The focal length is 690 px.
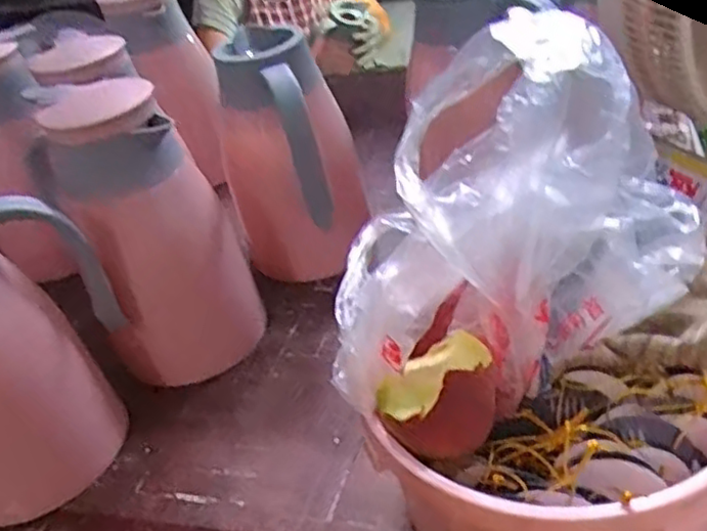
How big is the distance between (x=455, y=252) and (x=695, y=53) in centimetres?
37.8

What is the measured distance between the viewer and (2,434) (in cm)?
51.8

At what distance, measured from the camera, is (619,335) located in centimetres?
35.6

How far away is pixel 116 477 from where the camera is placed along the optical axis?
54.9 cm

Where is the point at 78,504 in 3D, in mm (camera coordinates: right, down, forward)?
(-211, 183, 533)

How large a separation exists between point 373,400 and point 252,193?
0.36 m

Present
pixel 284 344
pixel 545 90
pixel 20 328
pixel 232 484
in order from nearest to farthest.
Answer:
1. pixel 545 90
2. pixel 20 328
3. pixel 232 484
4. pixel 284 344

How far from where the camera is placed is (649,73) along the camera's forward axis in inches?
25.98

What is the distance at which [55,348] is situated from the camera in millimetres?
491

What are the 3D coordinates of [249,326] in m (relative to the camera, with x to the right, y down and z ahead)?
(-0.094, 0.056, 0.627)

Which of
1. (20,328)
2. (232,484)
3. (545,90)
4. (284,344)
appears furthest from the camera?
(284,344)

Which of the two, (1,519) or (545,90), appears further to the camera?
(1,519)

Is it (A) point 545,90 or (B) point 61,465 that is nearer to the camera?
(A) point 545,90

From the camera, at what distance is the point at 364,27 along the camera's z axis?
156.1 centimetres

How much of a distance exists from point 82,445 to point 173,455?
0.225ft

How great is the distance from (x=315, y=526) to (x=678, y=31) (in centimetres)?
48.8

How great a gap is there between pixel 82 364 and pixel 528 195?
35.3cm

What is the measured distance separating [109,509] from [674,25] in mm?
593

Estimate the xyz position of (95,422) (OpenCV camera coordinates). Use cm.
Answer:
(-19.9, 12.1, 53.7)

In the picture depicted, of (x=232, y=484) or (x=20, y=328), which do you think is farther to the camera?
(x=232, y=484)

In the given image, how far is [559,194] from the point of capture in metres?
0.33

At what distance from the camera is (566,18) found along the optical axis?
1.211 feet

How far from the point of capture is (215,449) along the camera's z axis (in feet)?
1.81
